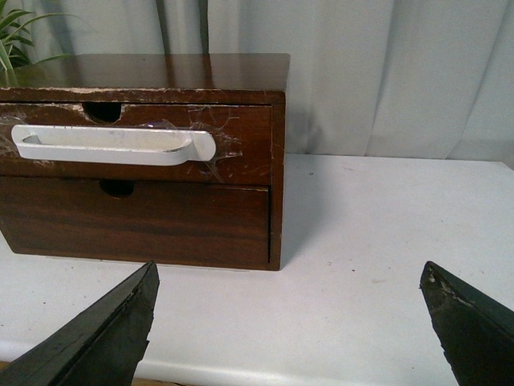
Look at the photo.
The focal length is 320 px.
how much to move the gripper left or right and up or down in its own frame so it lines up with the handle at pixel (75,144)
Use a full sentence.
To center the handle at pixel (75,144) on the tool axis, the gripper moves 18.2 cm to the left and 3.9 cm down.
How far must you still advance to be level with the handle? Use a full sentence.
The forward distance from the fingertips along the gripper's pointing direction to the handle is 21.2 cm.
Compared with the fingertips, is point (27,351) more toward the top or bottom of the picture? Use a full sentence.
Point (27,351) is nearer the bottom of the picture than the fingertips.
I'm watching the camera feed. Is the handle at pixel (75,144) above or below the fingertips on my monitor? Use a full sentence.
In the image, the handle at pixel (75,144) is above the fingertips.
